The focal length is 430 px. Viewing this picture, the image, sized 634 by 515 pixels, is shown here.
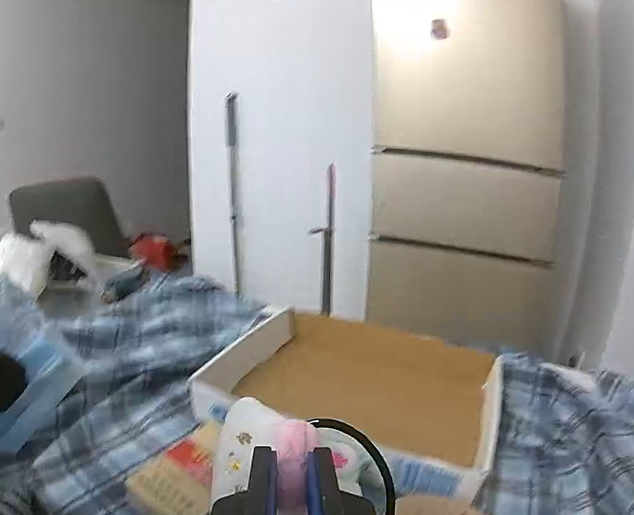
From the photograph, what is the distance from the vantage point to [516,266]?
1.086 meters

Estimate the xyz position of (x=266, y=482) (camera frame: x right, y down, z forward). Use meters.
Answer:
(-0.011, 0.052, 0.090)

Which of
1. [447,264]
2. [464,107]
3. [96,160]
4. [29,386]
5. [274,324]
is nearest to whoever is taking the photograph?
[29,386]

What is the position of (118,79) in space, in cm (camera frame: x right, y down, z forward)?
(-146.0, -144.5, 289.9)

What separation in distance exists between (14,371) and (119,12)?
363.2cm

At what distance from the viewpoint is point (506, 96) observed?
1001 mm

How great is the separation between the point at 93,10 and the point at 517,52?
9.725ft

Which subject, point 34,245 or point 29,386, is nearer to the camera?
point 29,386

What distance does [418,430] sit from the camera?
34.2 cm

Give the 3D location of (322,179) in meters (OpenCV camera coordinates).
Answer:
(0.025, -0.320, 1.742)

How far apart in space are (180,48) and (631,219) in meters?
3.675

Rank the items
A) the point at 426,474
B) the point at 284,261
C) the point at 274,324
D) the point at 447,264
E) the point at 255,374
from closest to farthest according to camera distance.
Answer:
the point at 426,474
the point at 255,374
the point at 274,324
the point at 447,264
the point at 284,261

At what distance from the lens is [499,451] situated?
321mm

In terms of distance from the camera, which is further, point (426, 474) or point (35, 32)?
point (35, 32)

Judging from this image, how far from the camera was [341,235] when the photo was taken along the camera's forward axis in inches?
69.81

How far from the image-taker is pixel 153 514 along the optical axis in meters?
0.219

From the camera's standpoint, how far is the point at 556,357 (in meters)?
1.587

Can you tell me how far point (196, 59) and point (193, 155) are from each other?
464 mm

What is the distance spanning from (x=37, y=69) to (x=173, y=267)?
5.972 ft

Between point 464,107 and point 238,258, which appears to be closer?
point 464,107

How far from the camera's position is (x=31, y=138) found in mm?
2271

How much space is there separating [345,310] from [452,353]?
1.429m

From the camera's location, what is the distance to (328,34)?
1589 millimetres
